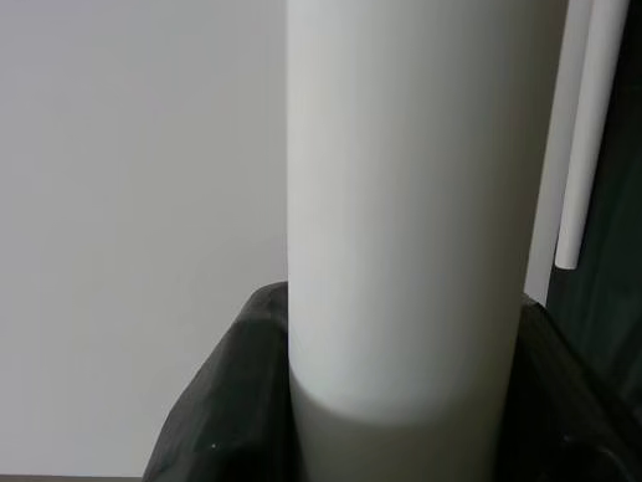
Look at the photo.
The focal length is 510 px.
The separate white table leg at (411,179) from the spot at (267,338), distance? Use cm. Answer: 3.0 centimeters.
Estimate the distance that separates the spot at (262,381) and the spot at (287,348). Use cm. Answer: 0.8 centimeters.
What distance is the separate white table leg at (411,179) from the camera at? Use cm. Answer: 5.5 centimeters.
What distance separates the spot at (267,338) from the camera? Use cm. Answer: 6.9 centimeters.
What's the camera depth reading for the spot at (400,426)? Use cm. Answer: 6.0 centimeters.
